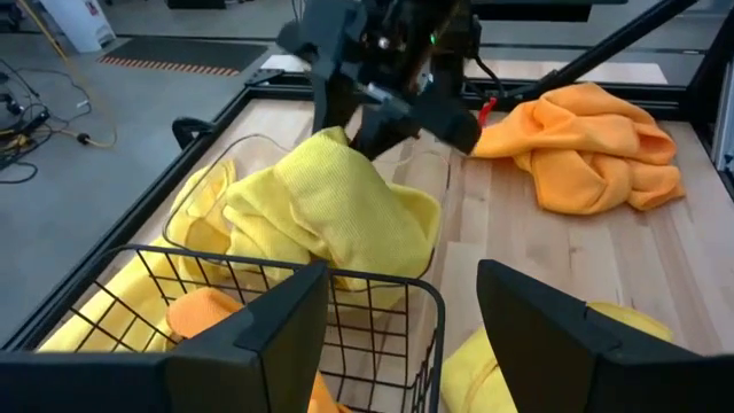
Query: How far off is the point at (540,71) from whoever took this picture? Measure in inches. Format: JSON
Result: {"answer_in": 25.9}
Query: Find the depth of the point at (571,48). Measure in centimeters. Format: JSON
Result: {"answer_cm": 246.0}
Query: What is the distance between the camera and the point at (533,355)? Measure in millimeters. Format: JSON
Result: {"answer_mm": 76}
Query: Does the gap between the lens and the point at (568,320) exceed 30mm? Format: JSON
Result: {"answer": true}
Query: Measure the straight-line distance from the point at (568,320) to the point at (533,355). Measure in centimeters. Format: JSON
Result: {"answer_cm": 1.3}
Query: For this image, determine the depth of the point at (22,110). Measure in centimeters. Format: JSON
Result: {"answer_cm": 259.4}
